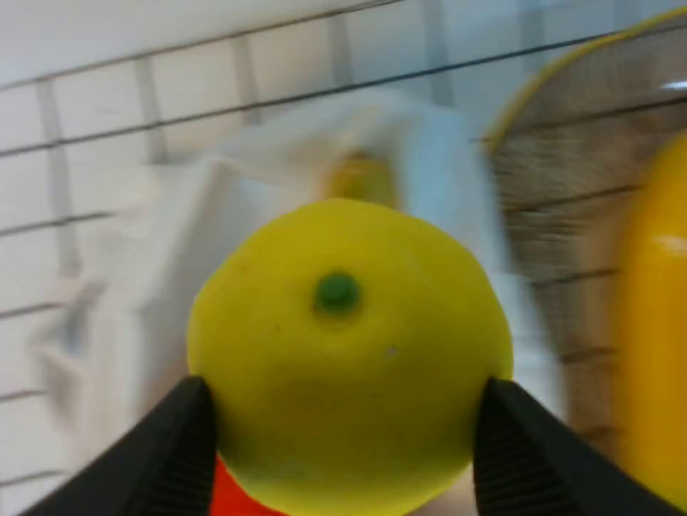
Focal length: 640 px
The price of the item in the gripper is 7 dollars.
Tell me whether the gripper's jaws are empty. No, the jaws are holding a rounded object.
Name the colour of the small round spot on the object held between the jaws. The small round spot is green.
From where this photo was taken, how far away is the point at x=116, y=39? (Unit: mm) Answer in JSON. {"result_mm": 311}
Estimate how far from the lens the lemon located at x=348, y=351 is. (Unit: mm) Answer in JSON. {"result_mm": 101}
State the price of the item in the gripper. The item in the gripper costs 7 dollars.
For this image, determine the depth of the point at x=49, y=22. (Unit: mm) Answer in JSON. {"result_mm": 309}
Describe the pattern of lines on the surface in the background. The pale surface has dark lines crossing it to form a grid.
